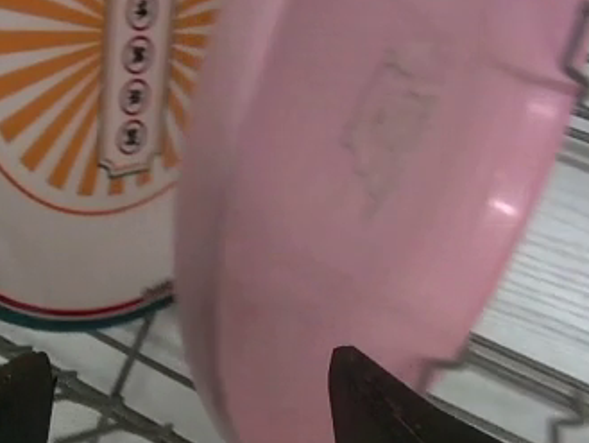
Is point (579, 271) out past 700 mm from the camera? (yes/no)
No
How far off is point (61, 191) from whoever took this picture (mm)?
About 225 mm
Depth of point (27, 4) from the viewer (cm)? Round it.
About 19 cm
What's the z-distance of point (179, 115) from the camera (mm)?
About 256 mm
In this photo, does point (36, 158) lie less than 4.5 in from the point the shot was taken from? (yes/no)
No
